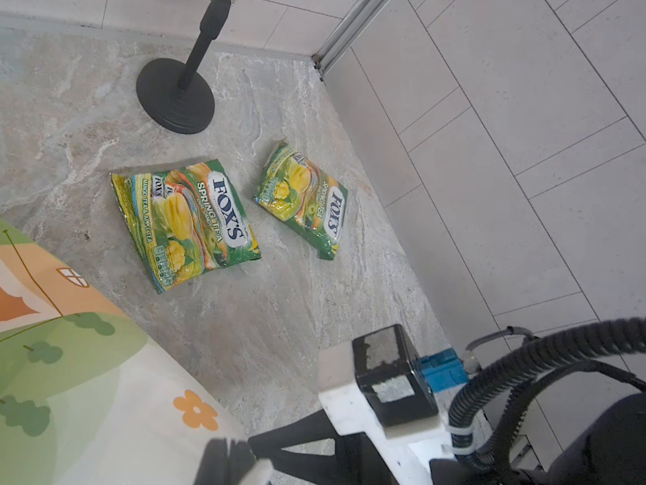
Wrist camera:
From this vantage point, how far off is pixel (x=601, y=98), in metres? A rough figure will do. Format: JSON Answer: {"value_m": 0.59}
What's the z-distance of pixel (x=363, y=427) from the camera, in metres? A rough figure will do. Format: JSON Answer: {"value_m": 0.19}
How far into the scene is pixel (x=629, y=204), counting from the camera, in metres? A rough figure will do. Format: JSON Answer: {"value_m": 0.60}
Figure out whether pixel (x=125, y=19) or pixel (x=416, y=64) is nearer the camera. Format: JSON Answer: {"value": "pixel (x=125, y=19)"}
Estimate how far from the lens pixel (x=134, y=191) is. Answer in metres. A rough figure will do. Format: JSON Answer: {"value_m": 0.38}
